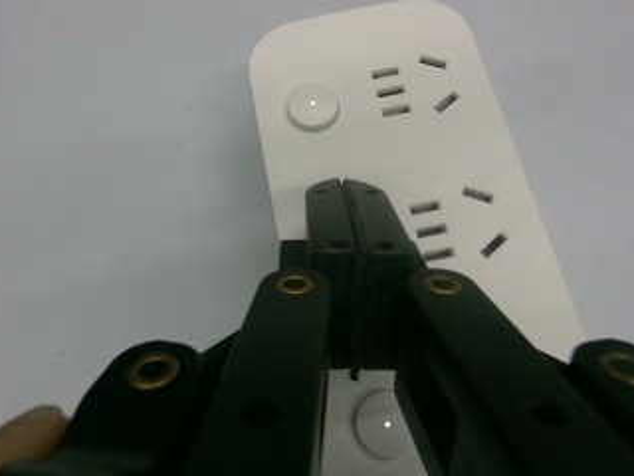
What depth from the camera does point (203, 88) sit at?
16.2 centimetres

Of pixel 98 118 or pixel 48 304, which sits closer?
pixel 48 304

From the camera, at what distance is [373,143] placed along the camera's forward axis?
0.119 metres

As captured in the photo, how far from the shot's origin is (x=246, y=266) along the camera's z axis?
0.141 m

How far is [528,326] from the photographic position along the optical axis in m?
0.103

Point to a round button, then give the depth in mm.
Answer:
(314, 104), 121 mm

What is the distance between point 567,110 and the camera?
154 mm

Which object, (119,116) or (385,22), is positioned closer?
(385,22)

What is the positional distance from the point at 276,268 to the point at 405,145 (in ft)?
0.183

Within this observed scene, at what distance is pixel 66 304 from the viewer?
139mm

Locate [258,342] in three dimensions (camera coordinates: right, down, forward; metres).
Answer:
(-0.008, 0.015, 0.062)

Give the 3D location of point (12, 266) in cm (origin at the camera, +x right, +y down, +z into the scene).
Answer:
(-10.4, 1.0, 14.3)

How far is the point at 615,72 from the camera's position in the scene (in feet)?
0.519

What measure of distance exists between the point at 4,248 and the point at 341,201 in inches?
4.90

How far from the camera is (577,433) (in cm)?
4.8

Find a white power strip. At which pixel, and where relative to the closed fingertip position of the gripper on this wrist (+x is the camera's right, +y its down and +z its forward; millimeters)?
[446,167], offset (26, -25, 3)

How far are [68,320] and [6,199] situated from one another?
5.3 centimetres

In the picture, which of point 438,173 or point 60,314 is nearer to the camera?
point 438,173

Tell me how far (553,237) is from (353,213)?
85mm
